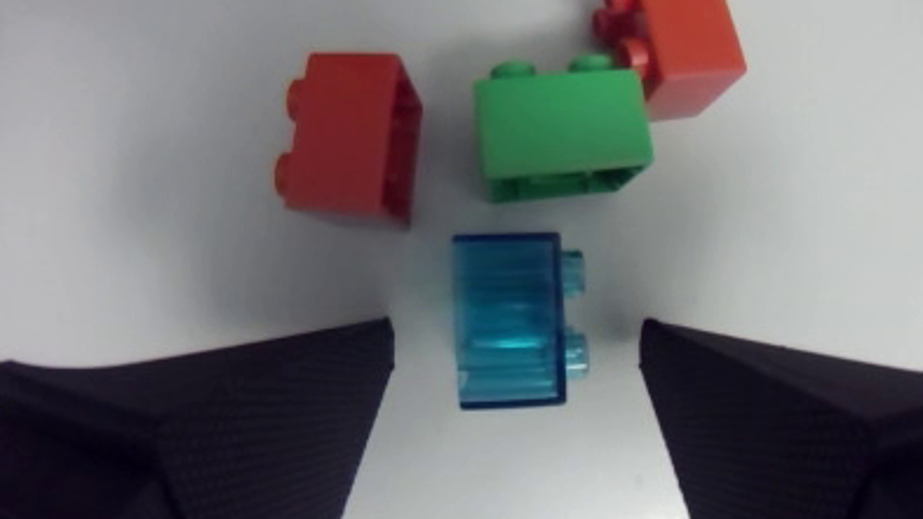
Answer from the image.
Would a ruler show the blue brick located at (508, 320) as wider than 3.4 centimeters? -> No.
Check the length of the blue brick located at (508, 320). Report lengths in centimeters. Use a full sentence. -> Taking its longest dimension, the blue brick located at (508, 320) measures about 3.2 centimeters.
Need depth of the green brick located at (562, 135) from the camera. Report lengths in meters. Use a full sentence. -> Measured from the camera, the green brick located at (562, 135) is 0.096 meters away.
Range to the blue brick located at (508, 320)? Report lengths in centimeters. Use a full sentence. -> Seen from the camera, the blue brick located at (508, 320) lies at a depth of 9.3 centimeters.
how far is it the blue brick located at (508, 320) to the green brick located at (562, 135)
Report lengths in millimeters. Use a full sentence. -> Measured in 3D, the distance from the blue brick located at (508, 320) to the green brick located at (562, 135) is 35 millimeters.
